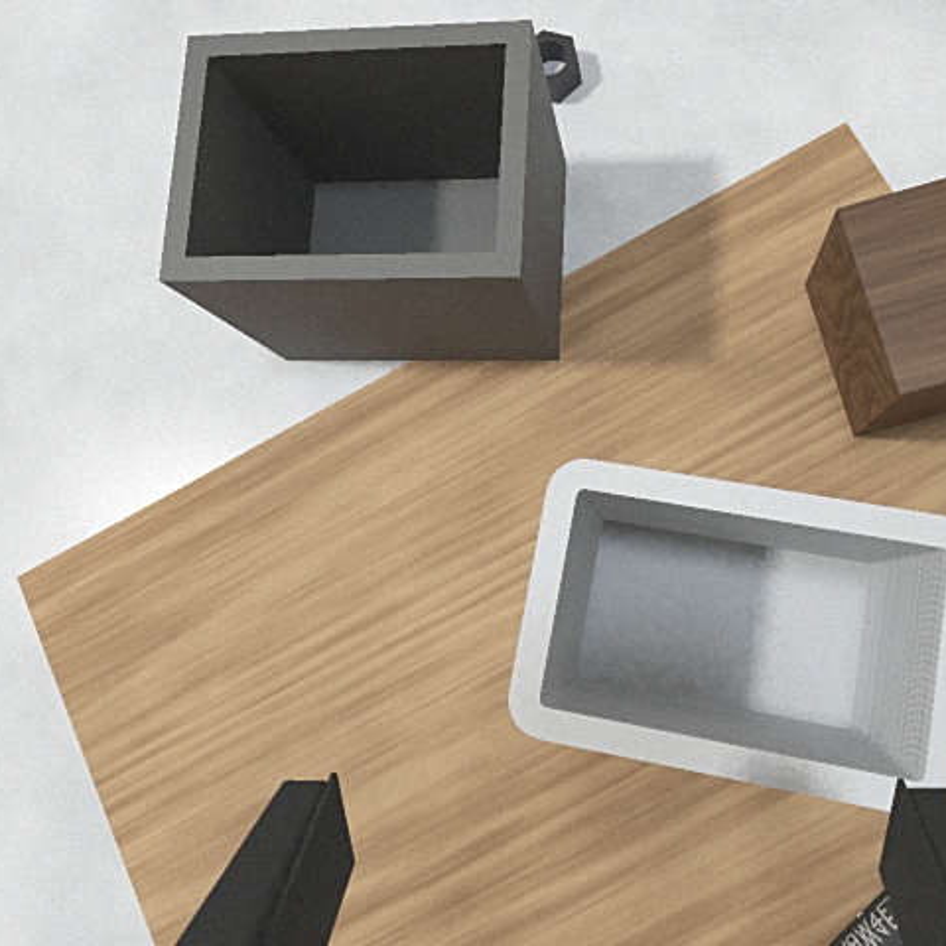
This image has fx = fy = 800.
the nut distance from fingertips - 10.2 inches.
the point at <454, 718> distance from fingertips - 6.3 inches.
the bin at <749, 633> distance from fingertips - 5.8 inches.
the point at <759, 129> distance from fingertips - 9.5 inches.
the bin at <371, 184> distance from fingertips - 9.6 inches.
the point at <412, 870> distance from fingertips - 6.8 inches.
